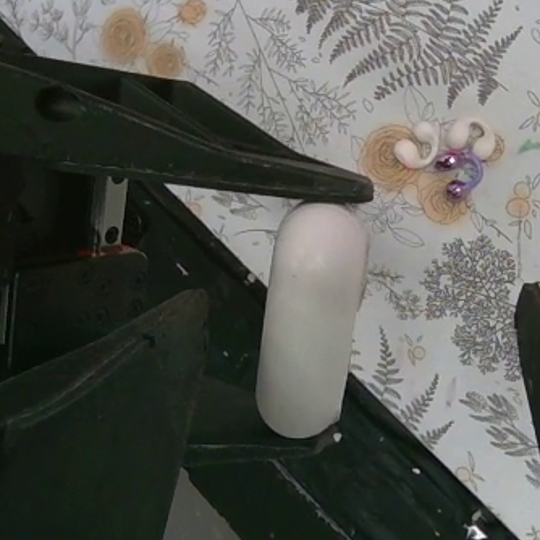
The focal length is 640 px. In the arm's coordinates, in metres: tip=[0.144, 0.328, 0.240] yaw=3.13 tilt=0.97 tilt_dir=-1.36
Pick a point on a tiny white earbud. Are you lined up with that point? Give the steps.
Tiny white earbud: pixel (419, 154)
Where the gripper would land if lowered vertically: (489, 280)
Gap right in the image ≈ -0.040 m
Gap up in the image ≈ 0.074 m
Image right, in the arm's axes = (cos(yaw), sin(yaw)) = (cos(3.13), sin(3.13)) = (-1.000, 0.012)
Image up, in the arm's axes = (-sin(yaw), cos(yaw)) = (-0.012, -1.000)
Move = gap right · image right + gap up · image up = -0.040 · (-1.000, 0.012) + 0.074 · (-0.012, -1.000) = (0.039, -0.074) m
Goal = tip + move = (0.144, 0.328) + (0.039, -0.074) = (0.183, 0.254) m
Length of the move = √(0.039² + (-0.074)²) = 0.084 m
Lined up (within 0.02 m)? 0.084 ≥ 0.02, so no
